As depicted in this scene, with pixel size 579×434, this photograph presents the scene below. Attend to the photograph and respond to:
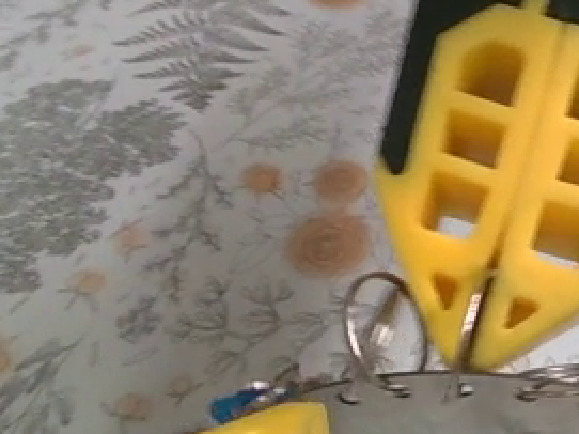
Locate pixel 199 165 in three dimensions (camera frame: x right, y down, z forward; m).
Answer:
(-0.043, -0.026, 0.432)

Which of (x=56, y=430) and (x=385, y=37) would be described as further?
(x=385, y=37)

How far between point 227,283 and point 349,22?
208 mm

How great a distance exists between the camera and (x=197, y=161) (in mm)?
434

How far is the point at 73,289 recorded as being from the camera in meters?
0.385

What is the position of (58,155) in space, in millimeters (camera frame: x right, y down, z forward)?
(-115, -33, 448)

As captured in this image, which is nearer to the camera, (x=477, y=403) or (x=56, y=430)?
(x=477, y=403)

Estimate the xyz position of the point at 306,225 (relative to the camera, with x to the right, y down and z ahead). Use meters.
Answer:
(0.009, 0.004, 0.396)

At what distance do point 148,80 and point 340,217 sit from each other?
156 millimetres

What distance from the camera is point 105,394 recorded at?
1.134ft

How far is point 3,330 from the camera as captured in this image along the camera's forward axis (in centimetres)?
37.4

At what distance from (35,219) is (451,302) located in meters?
0.309

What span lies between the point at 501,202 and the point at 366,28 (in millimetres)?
385

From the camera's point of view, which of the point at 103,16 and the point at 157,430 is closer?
the point at 157,430

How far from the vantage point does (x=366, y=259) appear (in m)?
0.377

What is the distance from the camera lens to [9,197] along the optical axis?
1.409 ft

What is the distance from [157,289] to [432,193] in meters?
0.251

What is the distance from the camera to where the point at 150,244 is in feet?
1.306

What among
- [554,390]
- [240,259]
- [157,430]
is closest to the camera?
[554,390]

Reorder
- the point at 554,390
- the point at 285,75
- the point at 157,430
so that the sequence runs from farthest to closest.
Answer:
the point at 285,75 → the point at 157,430 → the point at 554,390

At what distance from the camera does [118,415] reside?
0.339m

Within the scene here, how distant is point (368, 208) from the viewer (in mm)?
400

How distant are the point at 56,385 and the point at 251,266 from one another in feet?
0.294
